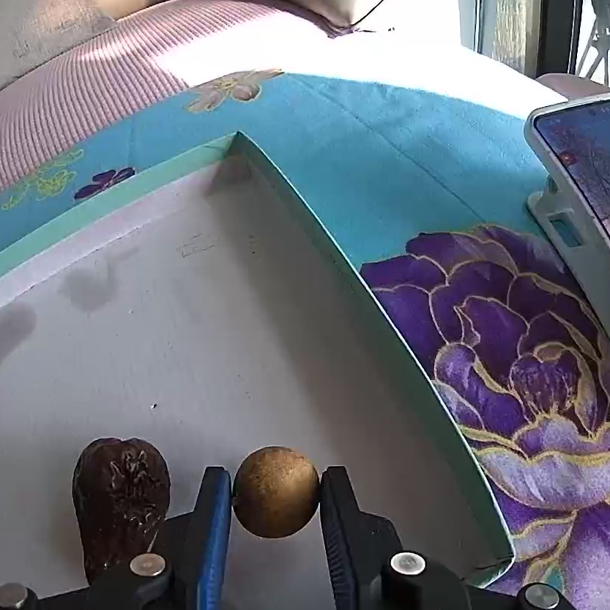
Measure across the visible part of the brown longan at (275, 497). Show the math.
Actual span ≈ 2.6 cm
Endpoints: (273, 539), (278, 446)
Span in pixels = √((278 - 273)² + (539 - 446)²) = 93 px
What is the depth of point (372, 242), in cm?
19.2
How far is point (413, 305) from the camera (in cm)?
17.2
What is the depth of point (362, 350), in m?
0.17
